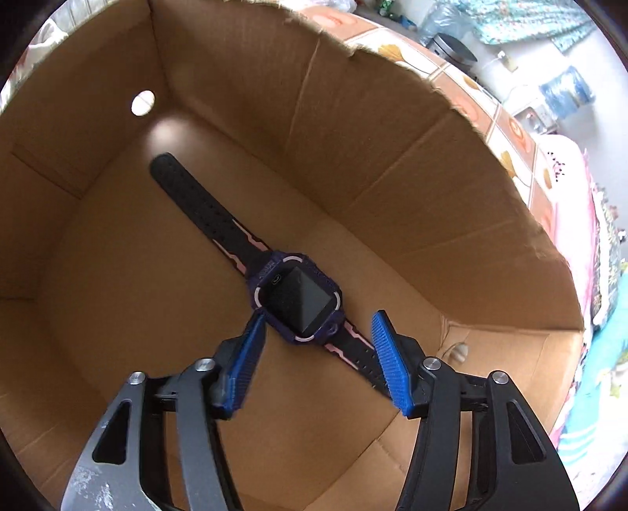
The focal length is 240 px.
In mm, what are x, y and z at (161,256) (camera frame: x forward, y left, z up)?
(136, 106, 1)

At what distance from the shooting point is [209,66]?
105 mm

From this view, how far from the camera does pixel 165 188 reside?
0.460 ft

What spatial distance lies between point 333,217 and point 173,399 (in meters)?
0.150

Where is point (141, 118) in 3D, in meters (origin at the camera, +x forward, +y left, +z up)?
(0.130, 0.145, 0.113)

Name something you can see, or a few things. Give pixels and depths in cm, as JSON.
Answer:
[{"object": "watch", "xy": [296, 298], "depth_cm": 14.2}]

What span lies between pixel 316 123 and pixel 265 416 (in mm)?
185

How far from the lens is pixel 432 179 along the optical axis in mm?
95

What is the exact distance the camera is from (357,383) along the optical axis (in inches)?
6.40

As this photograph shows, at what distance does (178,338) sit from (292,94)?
0.158m

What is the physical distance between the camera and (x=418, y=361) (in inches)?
2.97

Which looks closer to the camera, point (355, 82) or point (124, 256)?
point (355, 82)

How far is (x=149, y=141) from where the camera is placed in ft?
0.460

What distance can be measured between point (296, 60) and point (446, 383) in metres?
0.135

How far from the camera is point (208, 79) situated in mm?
116

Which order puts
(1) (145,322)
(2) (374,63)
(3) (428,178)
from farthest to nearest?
(1) (145,322), (3) (428,178), (2) (374,63)

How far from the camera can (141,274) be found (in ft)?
0.426
